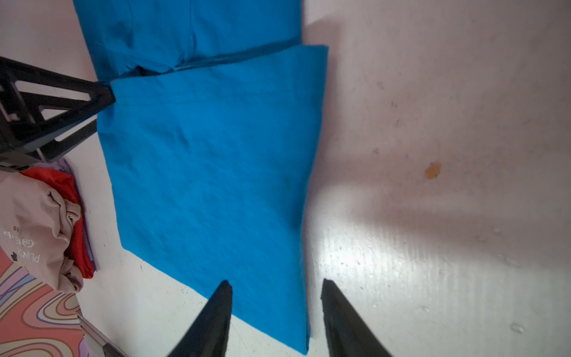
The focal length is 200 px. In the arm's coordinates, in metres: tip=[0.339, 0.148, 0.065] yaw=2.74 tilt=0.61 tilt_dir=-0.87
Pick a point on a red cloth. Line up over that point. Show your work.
Red cloth: pixel (54, 177)
Spot straight below the gripper: (311, 243)
Gap right in the image ≈ -0.449 m
Gap up in the image ≈ -0.002 m
Image right, in the arm's axes = (cos(yaw), sin(yaw)) = (cos(2.74), sin(2.74)) = (-0.920, 0.391)
Image up, in the arm's axes = (-sin(yaw), cos(yaw)) = (-0.391, -0.920)
Move = gap right × image right + gap up × image up = -0.449 × (-0.920, 0.391) + (-0.002) × (-0.391, -0.920) = (0.414, -0.174) m
New position = tip + move = (0.339, 0.148) + (0.414, -0.174) = (0.753, -0.026) m
Distance to move = √(0.414² + (-0.174)²) = 0.449 m
Lined up before moving (within 0.02 m)? 0.449 ≥ 0.02, so no
